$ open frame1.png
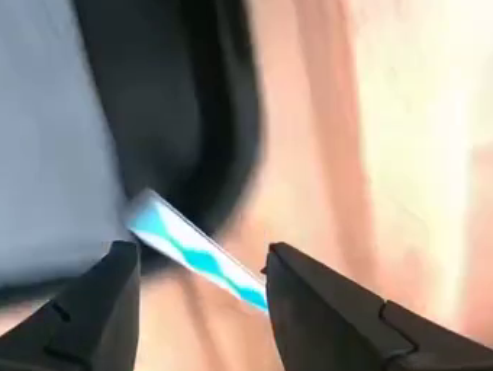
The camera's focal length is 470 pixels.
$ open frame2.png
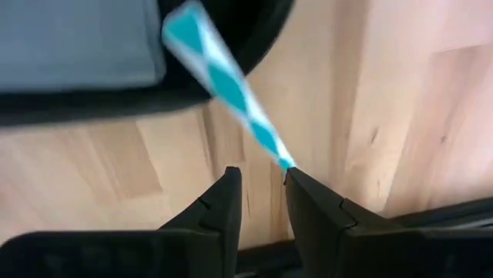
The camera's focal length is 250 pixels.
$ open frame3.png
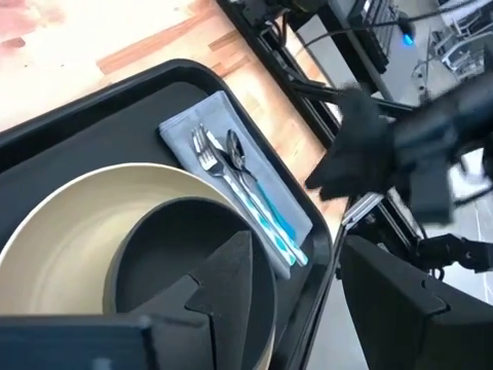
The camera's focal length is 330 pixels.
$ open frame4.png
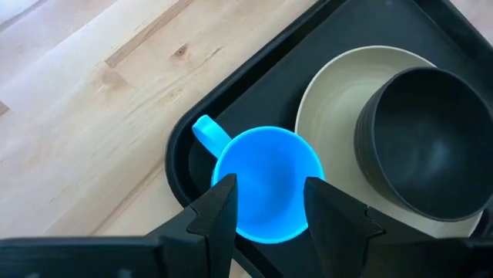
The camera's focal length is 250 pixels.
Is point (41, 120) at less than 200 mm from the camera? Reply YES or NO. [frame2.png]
YES
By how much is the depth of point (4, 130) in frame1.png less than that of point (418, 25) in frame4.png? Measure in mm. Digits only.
193
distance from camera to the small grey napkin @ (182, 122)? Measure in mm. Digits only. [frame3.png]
410
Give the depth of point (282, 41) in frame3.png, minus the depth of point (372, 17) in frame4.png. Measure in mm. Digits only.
250
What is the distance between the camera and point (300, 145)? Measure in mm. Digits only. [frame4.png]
212
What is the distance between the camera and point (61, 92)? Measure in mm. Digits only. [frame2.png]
137
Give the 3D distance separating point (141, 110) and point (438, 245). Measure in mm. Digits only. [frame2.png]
146
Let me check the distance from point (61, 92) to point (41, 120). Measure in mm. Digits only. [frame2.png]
22
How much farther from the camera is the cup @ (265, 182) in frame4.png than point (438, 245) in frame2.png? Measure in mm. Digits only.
244
